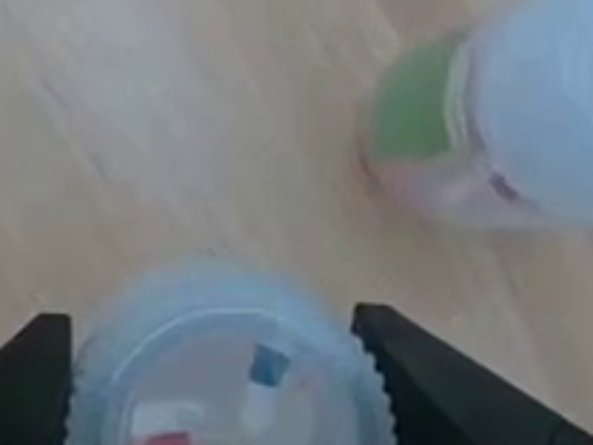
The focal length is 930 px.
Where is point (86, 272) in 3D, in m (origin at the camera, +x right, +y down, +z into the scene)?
(-0.036, 0.009, 0.155)

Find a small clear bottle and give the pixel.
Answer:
(223,426)

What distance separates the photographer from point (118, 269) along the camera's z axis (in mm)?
156

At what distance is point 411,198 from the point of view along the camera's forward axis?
0.158 m

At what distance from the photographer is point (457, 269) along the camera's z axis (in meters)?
0.171

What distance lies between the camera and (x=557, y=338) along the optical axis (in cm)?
17.5

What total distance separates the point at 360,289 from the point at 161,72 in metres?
0.051

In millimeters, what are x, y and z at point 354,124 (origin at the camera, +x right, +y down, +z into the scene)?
(9, -17, 166)

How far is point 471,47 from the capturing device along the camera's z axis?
129 mm

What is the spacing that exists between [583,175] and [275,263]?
6.2 centimetres

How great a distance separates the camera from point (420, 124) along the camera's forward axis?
0.142m

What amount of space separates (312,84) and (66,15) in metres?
0.044

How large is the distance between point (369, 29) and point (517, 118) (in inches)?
2.16

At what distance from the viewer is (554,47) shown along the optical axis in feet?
0.378

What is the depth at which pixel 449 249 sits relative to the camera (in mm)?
171
